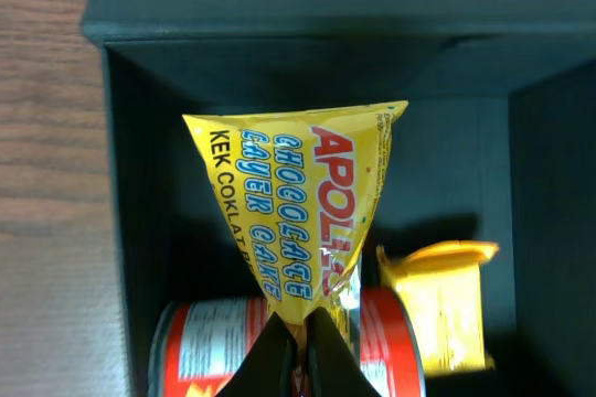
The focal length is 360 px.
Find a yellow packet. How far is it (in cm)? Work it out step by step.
Pixel: (434, 277)
Edge pixels: (436, 244), (445, 373)
Apparent size = √((445 - 436)² + (373 - 244)²) = 129 px
Physical size ≈ 6.4 cm
Depth = focal length · physical size / apparent size = 360 · 6.4 / 129 = 17.9 cm
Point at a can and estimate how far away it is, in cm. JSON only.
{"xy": [209, 330], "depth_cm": 14.4}
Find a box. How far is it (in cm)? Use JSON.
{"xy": [518, 164], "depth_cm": 20.0}
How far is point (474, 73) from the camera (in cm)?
16.1
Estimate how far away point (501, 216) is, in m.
0.207
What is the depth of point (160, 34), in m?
0.111
